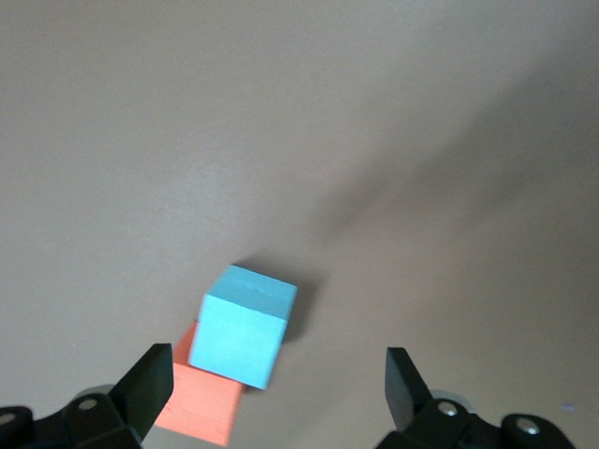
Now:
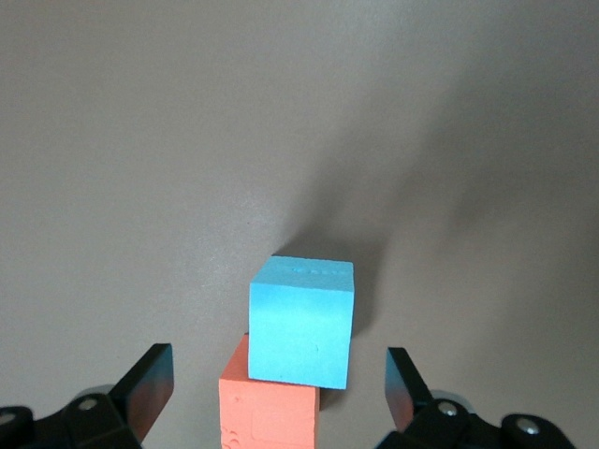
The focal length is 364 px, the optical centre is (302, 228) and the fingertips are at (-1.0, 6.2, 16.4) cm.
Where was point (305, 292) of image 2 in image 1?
[247, 311]
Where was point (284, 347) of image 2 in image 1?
[223, 348]
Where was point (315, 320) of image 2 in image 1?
[250, 334]
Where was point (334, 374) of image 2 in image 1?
[255, 375]
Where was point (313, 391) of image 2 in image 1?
[236, 385]
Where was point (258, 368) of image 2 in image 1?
[198, 358]
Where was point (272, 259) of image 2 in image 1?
[231, 269]
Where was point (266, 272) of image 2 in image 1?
[221, 284]
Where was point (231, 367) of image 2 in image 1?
[177, 351]
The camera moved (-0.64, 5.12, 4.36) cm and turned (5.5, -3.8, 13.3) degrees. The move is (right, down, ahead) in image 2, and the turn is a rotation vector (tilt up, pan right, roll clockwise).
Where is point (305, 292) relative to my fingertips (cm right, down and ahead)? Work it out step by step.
Same point in image 1: (247, 311)
Lens distortion: small
With the camera's turn undone = (247, 311) rotated by (-5.5, 3.8, -13.3) degrees = (295, 356)
Parallax in y = 356 - 292 = 64 px
Pixels from centre = 356 - 228 = 128 px
Depth = (focal length * move down - pixels from centre * move ahead) / parallax = (364 * 5.12 - 128 * 4.36) / 64 = (1863.68 - 558.08) / 64 = 1305.6 / 64 = 20.4 cm
Right of the camera = (x - centre x) * depth / focal length = (305 - 302) * 20.4 / 364 = 0.2 cm
Down from the camera = (y - centre y) * depth / focal length = (292 - 228) * 20.4 / 364 = 3.6 cm
Offset = (right, down, depth) - fingertips = (0.2, 3.6, 20.4) - (-1.0, 6.2, 16.4) = (1.2, -2.6, 4.0) cm
Would the fingertips close on that exact spot? no
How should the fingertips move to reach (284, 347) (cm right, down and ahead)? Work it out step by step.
Same point in image 1: (223, 348)
Lens distortion: small
With the camera's turn undone = (223, 348) rotated by (-5.5, 3.8, -13.3) degrees = (280, 399)
Parallax in y = 399 - 347 = 52 px
Pixels from centre = 399 - 228 = 171 px
Depth = (focal length * move down - pixels from centre * move ahead) / parallax = (364 * 5.12 - 171 * 4.36) / 52 = (1863.68 - 745.56) / 52 = 1118.12 / 52 = 21.5 cm
Right of the camera = (x - centre x) * depth / focal length = (284 - 302) * 21.5 / 364 = -1.1 cm
Down from the camera = (y - centre y) * depth / focal length = (347 - 228) * 21.5 / 364 = 7.0 cm
Offset = (right, down, depth) - fingertips = (-1.1, 7.0, 21.5) - (-1.0, 6.2, 16.4) = (-0.1, 0.8, 5.1) cm
Would the fingertips close on that exact spot? no
